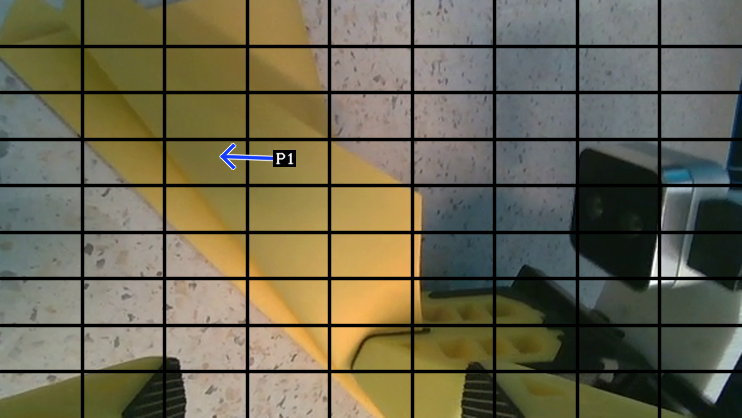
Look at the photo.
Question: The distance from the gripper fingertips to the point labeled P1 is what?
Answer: 2.3 in

